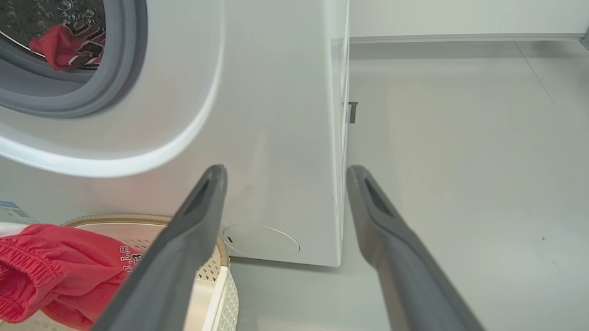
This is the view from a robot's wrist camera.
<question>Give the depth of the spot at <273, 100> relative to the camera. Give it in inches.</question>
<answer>8.9</answer>
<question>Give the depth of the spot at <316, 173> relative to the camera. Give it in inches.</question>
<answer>11.2</answer>
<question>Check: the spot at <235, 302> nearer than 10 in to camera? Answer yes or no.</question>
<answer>No</answer>
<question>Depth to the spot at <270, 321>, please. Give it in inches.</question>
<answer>16.4</answer>
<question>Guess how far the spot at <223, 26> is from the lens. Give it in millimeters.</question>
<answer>187</answer>
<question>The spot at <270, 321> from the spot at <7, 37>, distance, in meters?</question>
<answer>0.479</answer>
